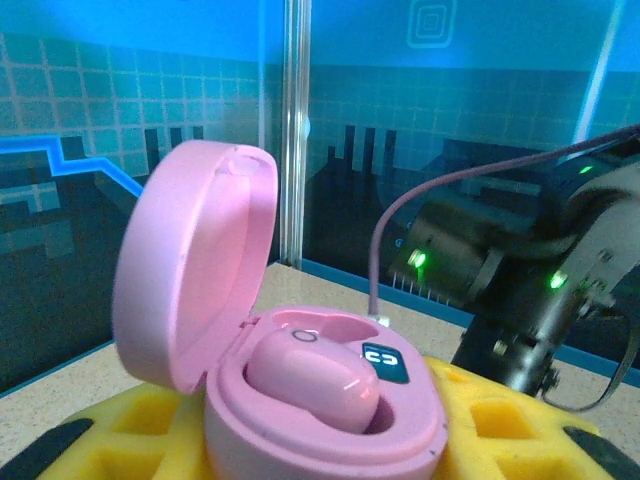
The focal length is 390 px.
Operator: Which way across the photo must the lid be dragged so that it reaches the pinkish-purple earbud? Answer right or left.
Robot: right
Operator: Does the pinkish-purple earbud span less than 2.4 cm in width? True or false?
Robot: true
